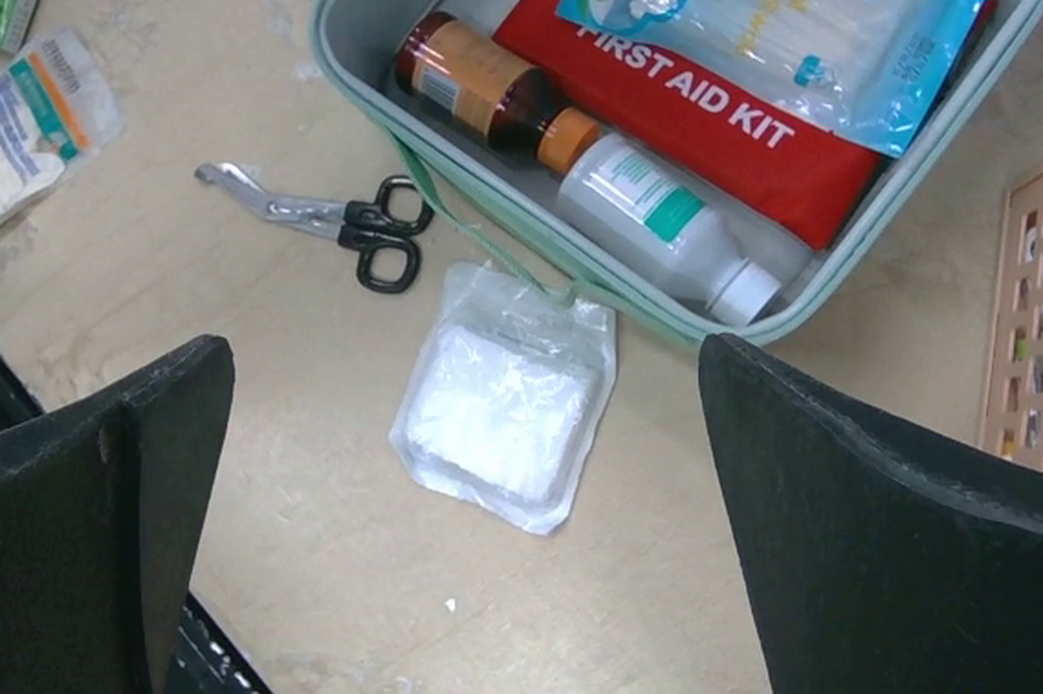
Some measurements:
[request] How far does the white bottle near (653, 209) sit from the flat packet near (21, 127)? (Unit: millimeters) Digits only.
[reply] 391
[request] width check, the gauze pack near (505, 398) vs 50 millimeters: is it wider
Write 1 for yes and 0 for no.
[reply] 1
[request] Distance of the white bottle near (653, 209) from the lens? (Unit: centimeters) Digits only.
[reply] 33.8
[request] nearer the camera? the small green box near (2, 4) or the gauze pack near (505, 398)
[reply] gauze pack
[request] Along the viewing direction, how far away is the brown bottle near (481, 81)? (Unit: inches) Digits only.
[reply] 14.5
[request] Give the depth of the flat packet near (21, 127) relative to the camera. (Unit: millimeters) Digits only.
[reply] 488
